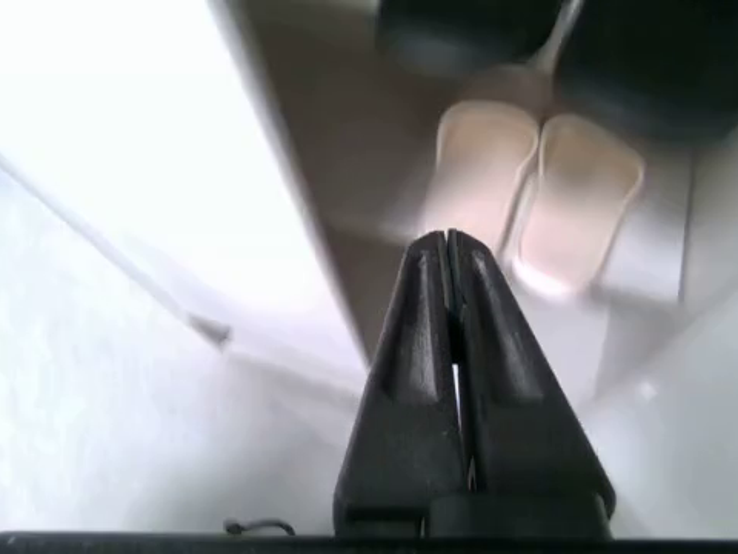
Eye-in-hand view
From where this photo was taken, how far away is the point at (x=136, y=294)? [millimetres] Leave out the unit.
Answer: 907
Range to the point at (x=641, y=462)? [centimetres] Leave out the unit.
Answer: 64.2
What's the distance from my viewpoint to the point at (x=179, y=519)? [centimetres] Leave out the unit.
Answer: 72.6
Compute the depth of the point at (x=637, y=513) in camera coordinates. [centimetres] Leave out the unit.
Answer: 62.3
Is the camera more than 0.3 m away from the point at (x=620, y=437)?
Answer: yep
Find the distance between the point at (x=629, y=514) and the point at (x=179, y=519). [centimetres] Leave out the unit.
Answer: 61.5
